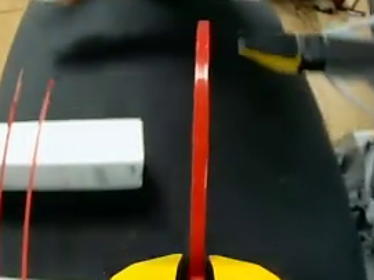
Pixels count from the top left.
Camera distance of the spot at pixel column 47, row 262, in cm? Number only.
38.1

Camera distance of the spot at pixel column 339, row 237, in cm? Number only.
47.4

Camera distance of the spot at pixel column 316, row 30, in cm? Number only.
207.3

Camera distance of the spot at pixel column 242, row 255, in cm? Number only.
43.7

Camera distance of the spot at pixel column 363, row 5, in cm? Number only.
253.9

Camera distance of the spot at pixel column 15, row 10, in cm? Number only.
166.8

